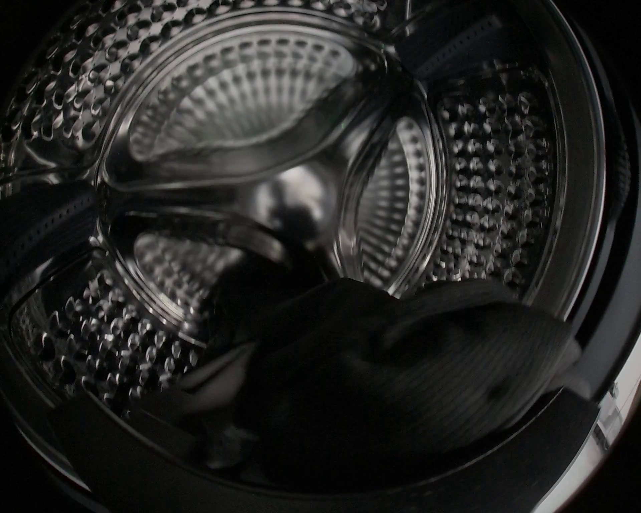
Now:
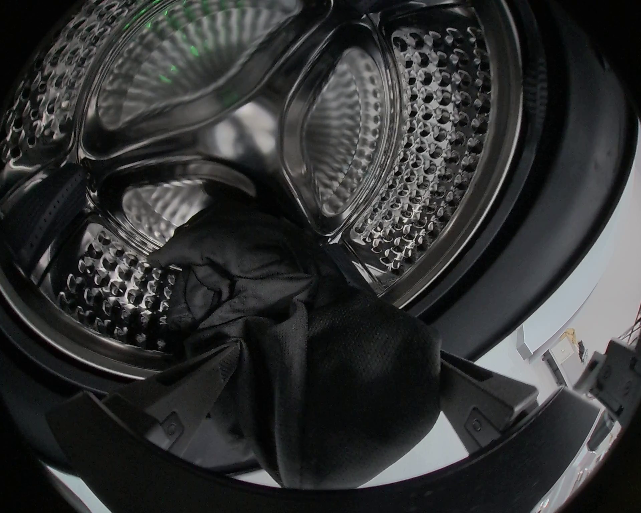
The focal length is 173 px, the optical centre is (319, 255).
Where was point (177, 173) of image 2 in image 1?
[204, 230]
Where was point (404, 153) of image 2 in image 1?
[447, 229]
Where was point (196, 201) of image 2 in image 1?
[220, 266]
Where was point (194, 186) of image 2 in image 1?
[220, 249]
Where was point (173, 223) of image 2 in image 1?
[188, 286]
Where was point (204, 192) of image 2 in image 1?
[231, 258]
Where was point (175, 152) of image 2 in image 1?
[207, 205]
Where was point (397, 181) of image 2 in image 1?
[441, 259]
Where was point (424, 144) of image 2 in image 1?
[470, 218]
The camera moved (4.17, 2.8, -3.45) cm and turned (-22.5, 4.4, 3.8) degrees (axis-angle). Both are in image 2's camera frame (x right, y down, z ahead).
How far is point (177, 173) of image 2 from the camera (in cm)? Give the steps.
Match in image 1: (204, 230)
Lens distortion: too large to triangulate
Estimated depth ≈ 16.6 cm
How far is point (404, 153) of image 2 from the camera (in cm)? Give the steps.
Match in image 1: (447, 229)
Lens distortion: too large to triangulate
Estimated depth ≈ 26.2 cm
